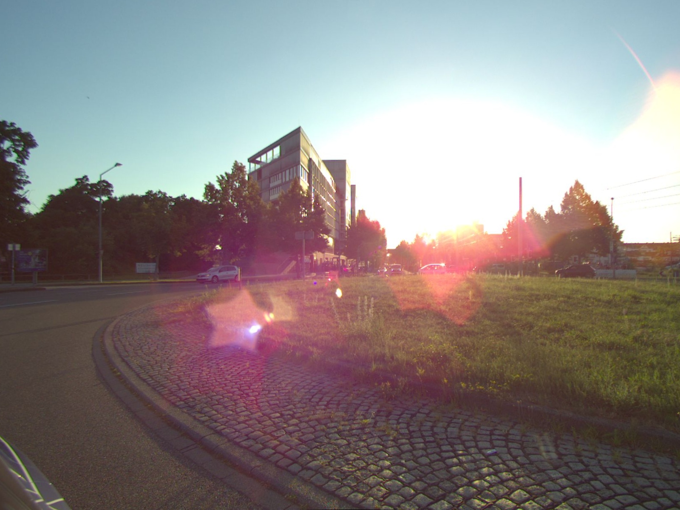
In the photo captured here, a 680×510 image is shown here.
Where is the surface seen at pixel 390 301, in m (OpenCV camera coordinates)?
(1.45, 1.29, 12.02)

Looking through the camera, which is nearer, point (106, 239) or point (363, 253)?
point (106, 239)

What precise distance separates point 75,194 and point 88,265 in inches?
710

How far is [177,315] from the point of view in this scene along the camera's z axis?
37.4ft

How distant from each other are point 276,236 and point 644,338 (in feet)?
160

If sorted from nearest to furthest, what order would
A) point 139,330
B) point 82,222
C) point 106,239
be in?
1. point 139,330
2. point 106,239
3. point 82,222

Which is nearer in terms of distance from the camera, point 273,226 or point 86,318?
point 86,318

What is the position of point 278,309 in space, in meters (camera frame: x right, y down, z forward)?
(-1.57, 1.36, 10.97)

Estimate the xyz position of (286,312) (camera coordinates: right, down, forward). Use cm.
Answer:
(-125, 130, 1002)

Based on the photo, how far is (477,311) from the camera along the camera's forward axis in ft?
31.3

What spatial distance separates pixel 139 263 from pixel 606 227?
77.9 m

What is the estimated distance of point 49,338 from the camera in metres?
8.68

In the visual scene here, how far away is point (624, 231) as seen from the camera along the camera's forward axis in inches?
2552

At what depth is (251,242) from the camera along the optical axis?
48.7m

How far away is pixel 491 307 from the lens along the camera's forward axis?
10268mm

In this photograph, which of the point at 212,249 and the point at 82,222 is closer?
the point at 212,249

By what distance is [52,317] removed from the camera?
1248 centimetres

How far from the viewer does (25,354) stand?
722 cm

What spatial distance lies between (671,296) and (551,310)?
4.35 metres

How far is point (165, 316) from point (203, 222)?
36.3 m

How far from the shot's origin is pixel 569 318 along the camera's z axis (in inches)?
307

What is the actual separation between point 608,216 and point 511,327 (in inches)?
2729

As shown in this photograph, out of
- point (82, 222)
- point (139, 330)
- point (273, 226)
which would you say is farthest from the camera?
point (82, 222)
